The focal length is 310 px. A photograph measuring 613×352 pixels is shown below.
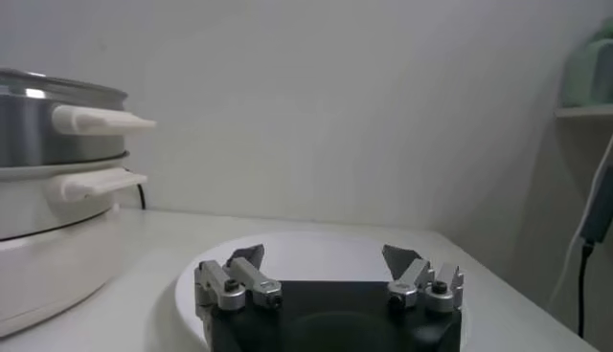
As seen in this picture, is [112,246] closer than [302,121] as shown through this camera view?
Yes

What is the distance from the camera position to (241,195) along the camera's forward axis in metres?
0.68

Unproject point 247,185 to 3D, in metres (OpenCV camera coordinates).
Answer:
(-0.134, 0.017, 0.674)

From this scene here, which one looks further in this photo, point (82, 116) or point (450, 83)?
point (450, 83)

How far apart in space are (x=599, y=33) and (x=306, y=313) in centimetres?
90.6

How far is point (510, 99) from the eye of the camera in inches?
27.17

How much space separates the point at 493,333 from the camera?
0.35 meters

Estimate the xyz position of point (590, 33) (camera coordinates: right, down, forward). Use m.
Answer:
(0.610, -0.314, 0.679)

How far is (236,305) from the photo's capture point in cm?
13.8

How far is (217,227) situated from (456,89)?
1.892ft

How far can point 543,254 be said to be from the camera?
76.8 cm

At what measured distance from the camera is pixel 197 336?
25.0cm

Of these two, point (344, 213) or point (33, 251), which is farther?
point (344, 213)

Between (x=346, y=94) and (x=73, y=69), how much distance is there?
0.55 m

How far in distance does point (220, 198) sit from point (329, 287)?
1.822 feet

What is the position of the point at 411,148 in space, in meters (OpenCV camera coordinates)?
(0.224, -0.063, 0.692)

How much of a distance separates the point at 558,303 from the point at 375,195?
21.58 inches

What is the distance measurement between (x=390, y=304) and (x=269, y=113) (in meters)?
0.55

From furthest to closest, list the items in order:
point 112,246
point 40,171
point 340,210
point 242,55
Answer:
point 340,210
point 242,55
point 112,246
point 40,171

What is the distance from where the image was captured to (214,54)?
622 mm

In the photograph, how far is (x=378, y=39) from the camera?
0.64 m

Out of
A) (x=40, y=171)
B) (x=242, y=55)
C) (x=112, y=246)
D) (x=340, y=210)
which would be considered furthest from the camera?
(x=340, y=210)

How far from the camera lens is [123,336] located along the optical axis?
285mm
